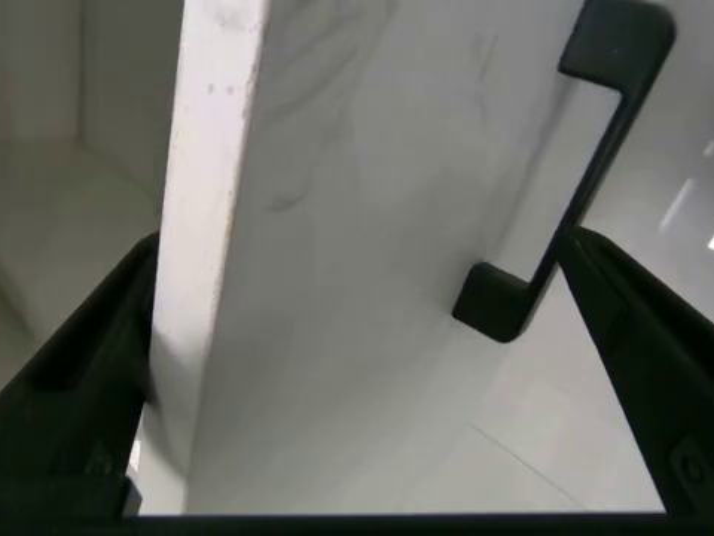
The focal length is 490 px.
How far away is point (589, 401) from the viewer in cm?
53.4

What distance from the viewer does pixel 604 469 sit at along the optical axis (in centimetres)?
55.9

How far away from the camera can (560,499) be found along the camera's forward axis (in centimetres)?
59.6

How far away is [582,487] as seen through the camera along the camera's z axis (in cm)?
58.1

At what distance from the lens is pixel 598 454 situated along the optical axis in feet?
1.823
